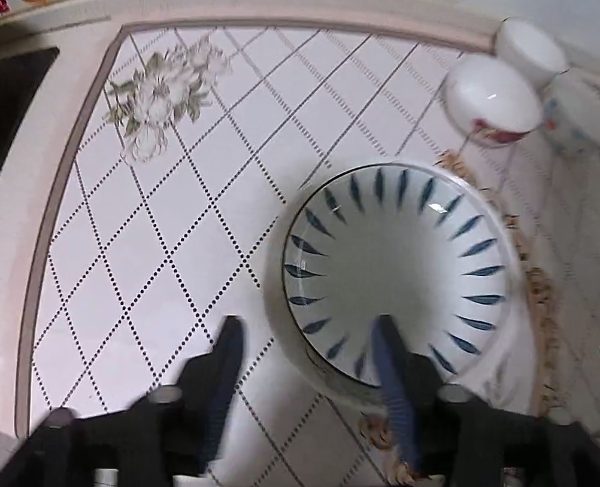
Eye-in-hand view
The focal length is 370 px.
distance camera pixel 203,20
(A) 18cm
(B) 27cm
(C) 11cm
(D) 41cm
D
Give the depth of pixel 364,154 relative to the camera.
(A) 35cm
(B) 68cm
A
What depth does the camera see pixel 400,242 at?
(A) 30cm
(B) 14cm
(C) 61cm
A
